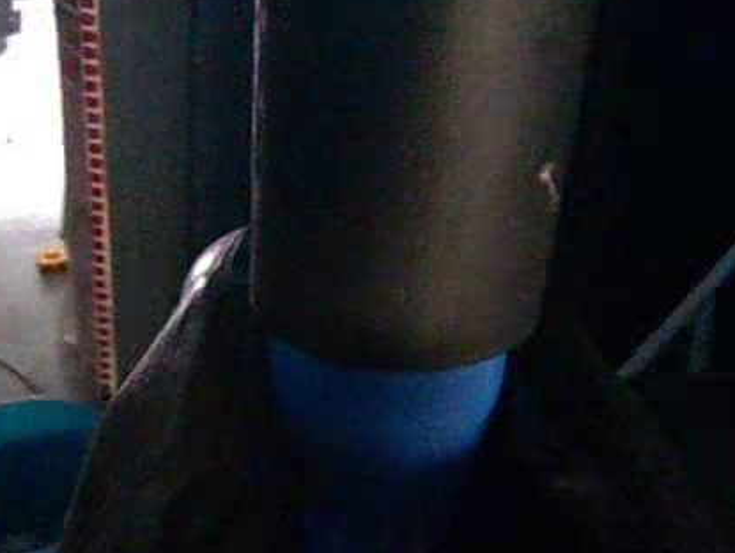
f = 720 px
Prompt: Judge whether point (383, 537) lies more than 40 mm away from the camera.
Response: Yes.

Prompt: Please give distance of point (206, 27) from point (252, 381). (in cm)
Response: They're about 72.9 cm apart.

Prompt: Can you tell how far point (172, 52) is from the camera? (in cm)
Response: Around 73.3 cm.

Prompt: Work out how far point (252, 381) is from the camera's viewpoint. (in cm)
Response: It's roughly 6.4 cm from the lens.

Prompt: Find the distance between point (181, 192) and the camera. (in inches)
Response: 32.1 in from the camera.

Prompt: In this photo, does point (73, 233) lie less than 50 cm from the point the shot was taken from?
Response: No.

